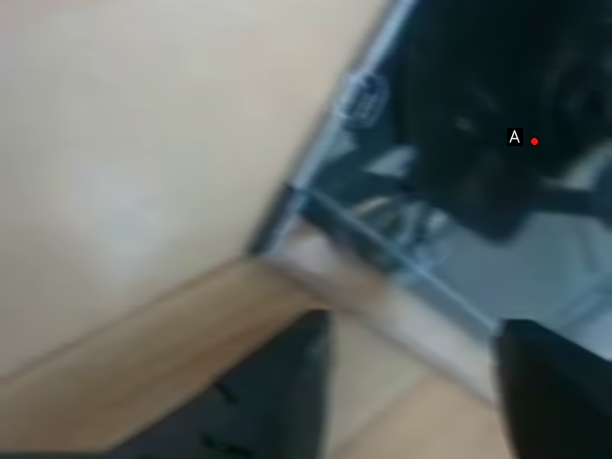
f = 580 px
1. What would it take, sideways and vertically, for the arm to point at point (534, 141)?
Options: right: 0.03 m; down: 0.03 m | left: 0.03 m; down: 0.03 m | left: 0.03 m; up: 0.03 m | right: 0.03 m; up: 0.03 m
right: 0.03 m; up: 0.03 m
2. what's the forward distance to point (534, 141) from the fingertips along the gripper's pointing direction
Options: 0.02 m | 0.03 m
0.03 m
